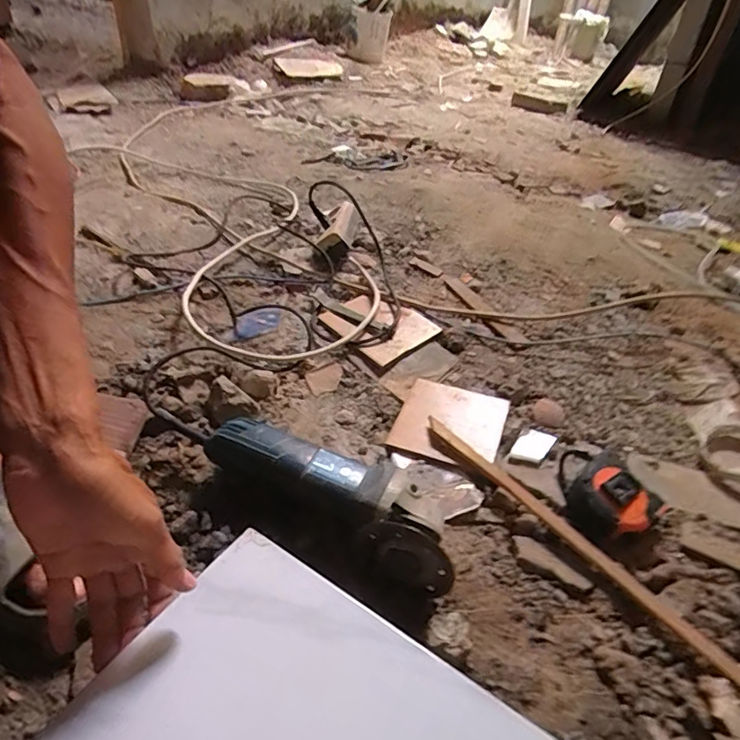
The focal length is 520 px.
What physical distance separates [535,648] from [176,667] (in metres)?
0.315

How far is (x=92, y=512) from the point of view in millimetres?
324

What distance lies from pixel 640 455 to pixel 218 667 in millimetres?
542

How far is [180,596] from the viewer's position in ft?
1.321

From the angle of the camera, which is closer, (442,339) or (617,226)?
(442,339)

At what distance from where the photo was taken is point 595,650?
1.577ft

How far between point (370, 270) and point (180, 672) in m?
0.710

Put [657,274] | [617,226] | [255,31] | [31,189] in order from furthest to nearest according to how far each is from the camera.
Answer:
[255,31] → [617,226] → [657,274] → [31,189]

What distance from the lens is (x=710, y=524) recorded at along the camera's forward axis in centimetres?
58.8

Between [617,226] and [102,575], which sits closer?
[102,575]

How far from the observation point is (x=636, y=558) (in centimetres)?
55.6

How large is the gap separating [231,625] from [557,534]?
0.351 meters

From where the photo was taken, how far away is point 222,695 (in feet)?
1.174

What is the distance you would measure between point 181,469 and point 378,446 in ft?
0.765

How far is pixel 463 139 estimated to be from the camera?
5.696 ft

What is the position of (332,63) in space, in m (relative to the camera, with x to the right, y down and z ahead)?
(-0.165, -1.350, 2.272)

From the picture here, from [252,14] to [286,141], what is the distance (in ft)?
3.325

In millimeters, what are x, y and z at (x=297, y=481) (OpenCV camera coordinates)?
(-75, 114, 529)

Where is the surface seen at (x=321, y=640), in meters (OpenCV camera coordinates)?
(-0.036, 0.204, 0.388)

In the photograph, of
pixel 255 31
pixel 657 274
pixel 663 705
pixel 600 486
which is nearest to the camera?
pixel 663 705

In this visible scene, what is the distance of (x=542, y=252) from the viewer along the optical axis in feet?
3.335

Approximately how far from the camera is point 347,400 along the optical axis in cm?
70.1

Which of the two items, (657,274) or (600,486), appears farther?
(657,274)
